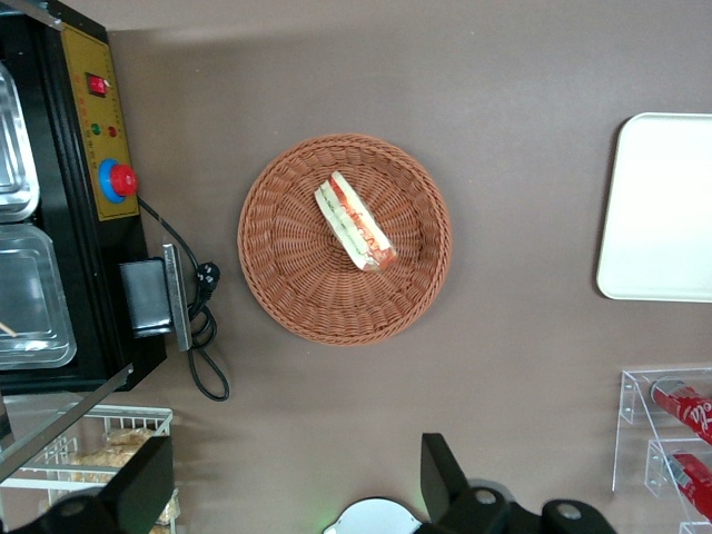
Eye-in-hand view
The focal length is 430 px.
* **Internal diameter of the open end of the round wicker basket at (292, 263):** 27.1 centimetres
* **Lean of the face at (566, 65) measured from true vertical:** 90 deg
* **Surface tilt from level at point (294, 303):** 42 deg
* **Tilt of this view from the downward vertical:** 11 deg
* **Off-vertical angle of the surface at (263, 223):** 43 deg
